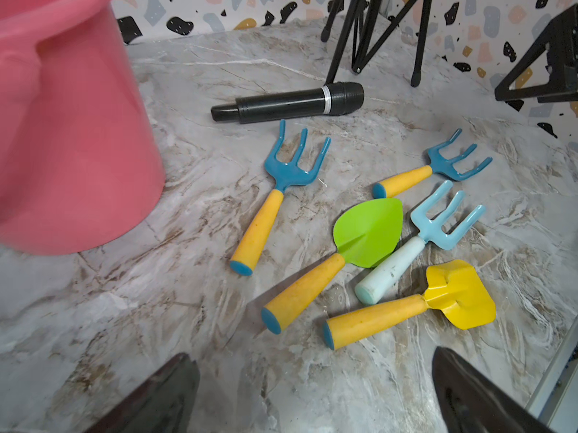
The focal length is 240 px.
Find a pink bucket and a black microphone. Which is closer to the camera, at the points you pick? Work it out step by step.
Pink bucket: at (70, 175), depth ≈ 17.0 cm
Black microphone: at (337, 98), depth ≈ 37.3 cm
Comparison: 17.0 < 37.3
Closer: pink bucket
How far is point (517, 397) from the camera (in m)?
0.234
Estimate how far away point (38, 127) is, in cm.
13.9
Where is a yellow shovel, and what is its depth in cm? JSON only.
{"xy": [455, 293], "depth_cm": 24.9}
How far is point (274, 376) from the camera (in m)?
0.211
